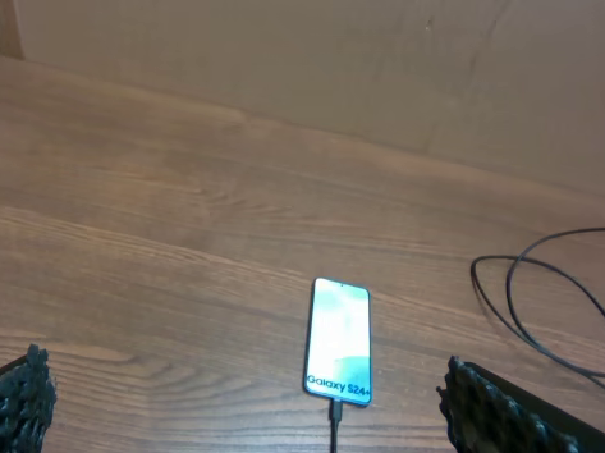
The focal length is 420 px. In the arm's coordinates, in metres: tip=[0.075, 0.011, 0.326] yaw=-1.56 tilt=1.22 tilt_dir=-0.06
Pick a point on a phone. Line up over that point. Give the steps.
Phone: pixel (337, 357)
Where the gripper would land: below the image
Error right in the image ≈ 0.169 m
Error up in the image ≈ 0.181 m
Image right, in the arm's axes = (cos(yaw), sin(yaw)) = (cos(-1.56), sin(-1.56)) = (0.011, -1.000)
Image up, in the arm's axes = (-sin(yaw), cos(yaw)) = (1.000, 0.011)
Move = error right · image right + error up · image up = 0.169 · (0.011, -1.000) + 0.181 · (1.000, 0.011) = (0.183, -0.167) m
Target = tip + move = (0.075, 0.011) + (0.183, -0.167) = (0.258, -0.156) m
Length of the move = √(0.183² + (-0.167)²) = 0.248 m
Lined up before the move (within 0.02 m)? 0.248 ≥ 0.02, so no
